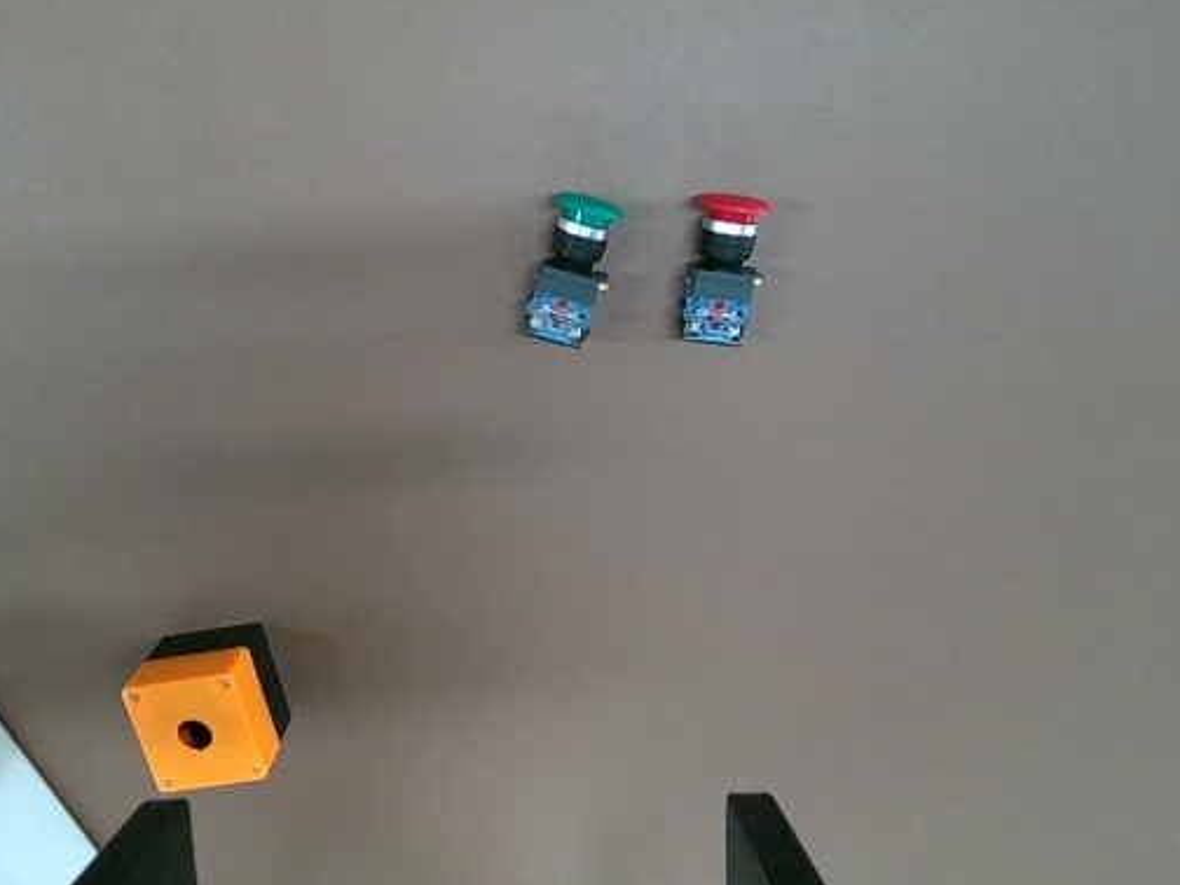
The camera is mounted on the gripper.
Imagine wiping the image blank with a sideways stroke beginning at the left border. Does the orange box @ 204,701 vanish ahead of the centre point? Yes
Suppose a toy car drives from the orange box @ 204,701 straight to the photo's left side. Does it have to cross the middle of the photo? No
